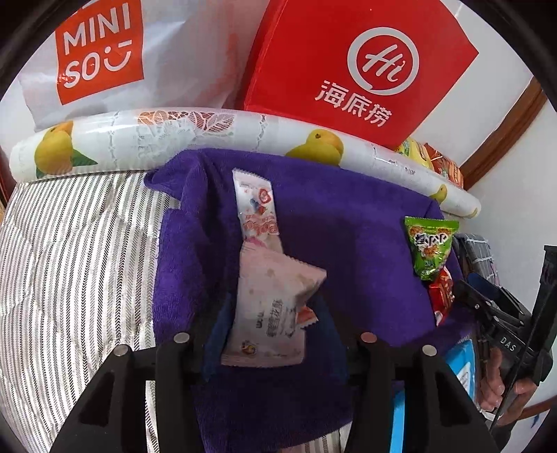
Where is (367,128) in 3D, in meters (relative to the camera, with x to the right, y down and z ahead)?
(0.113, -0.138, 0.216)

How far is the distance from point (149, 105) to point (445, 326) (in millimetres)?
396

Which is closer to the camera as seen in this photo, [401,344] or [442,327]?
[401,344]

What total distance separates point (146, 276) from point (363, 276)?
18.7cm

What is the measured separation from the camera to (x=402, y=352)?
0.07m

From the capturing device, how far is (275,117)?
0.16m

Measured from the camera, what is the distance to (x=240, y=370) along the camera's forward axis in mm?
117

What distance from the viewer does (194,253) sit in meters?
0.12

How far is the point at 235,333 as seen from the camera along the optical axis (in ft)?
0.36

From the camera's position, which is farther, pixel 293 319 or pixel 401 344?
pixel 401 344

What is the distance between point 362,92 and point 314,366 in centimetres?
25.9

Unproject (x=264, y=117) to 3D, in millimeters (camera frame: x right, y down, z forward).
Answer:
(-9, -101, 154)

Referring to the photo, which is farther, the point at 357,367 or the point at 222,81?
the point at 222,81

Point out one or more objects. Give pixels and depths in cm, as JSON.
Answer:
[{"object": "red bag", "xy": [358, 66], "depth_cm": 14.2}, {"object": "purple towel", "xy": [348, 237], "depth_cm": 20.6}, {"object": "green packet", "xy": [430, 244], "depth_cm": 20.3}, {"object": "long pink-white packet", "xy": [256, 208], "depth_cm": 14.8}, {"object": "pale pink snack packet", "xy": [272, 307], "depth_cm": 11.4}, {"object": "fruit-print roll", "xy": [208, 132], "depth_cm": 14.2}]

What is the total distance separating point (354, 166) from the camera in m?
0.20

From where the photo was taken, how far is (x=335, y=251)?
0.631 feet

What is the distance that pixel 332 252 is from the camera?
0.627 feet

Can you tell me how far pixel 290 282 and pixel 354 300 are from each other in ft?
0.28
